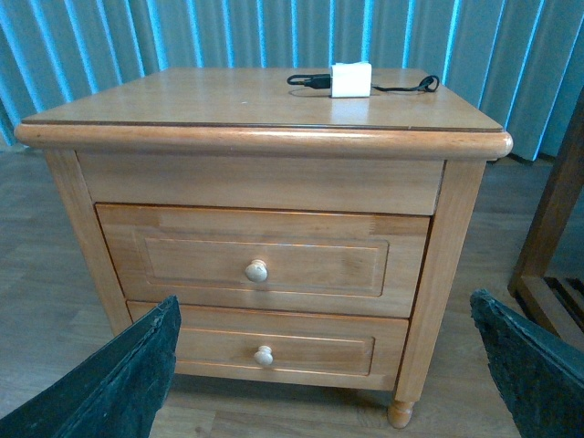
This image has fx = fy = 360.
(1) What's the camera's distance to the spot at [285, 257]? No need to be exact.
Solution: I'd say 42 cm.
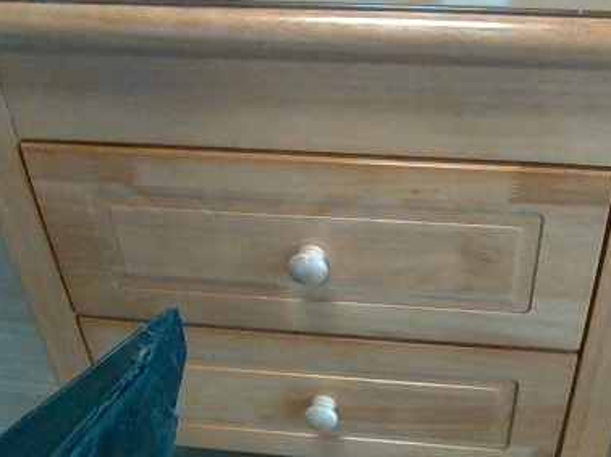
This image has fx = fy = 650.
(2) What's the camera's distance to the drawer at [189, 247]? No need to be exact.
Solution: I'd say 45 cm.
